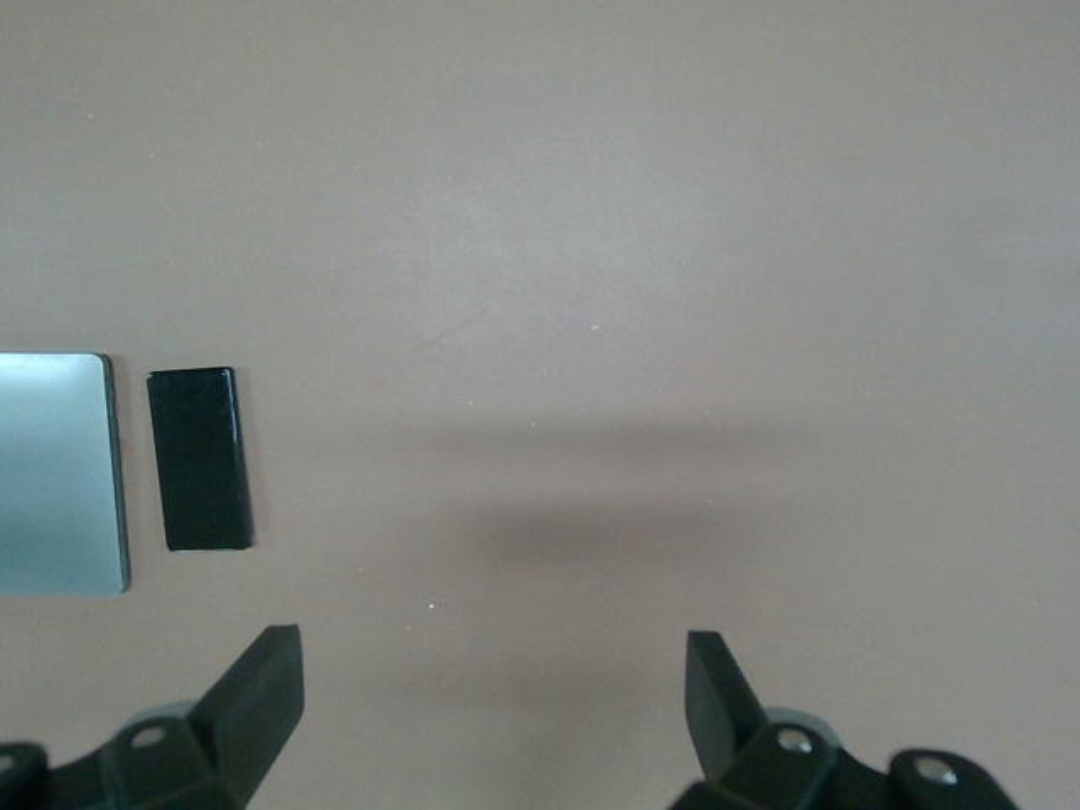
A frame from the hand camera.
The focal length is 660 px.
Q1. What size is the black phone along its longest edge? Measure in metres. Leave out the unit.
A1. 0.154

